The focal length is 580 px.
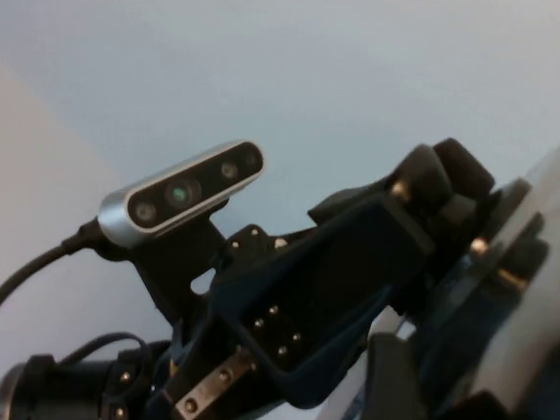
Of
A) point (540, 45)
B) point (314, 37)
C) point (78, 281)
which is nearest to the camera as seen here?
point (540, 45)

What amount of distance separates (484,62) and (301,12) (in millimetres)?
241

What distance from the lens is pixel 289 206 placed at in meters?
0.93

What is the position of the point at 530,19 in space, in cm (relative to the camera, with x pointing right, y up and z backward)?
(24.4, 18.5, -57.6)

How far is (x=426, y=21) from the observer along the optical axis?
0.65 m

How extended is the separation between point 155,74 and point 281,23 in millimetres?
202

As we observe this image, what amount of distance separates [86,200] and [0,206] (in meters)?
0.12

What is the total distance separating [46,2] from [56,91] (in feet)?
0.39

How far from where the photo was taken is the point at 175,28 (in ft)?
2.76

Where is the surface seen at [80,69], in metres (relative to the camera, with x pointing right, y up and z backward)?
(-0.286, 0.201, -0.852)

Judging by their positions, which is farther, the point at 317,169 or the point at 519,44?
the point at 317,169

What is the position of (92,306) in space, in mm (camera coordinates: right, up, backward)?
(-282, -145, -882)

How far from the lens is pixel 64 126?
0.87m

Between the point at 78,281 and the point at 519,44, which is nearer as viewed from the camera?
the point at 519,44

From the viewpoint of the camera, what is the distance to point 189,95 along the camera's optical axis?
0.87 metres

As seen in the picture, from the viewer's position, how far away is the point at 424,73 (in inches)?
27.94

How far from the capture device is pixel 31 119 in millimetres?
863

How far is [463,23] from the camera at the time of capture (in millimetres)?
625

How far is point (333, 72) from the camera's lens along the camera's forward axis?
2.639 feet

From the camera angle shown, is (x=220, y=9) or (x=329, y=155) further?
(x=329, y=155)

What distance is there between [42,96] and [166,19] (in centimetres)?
21.3

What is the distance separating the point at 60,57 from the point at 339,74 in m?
0.40

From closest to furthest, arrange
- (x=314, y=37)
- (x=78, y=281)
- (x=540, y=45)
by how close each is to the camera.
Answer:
(x=540, y=45) < (x=314, y=37) < (x=78, y=281)
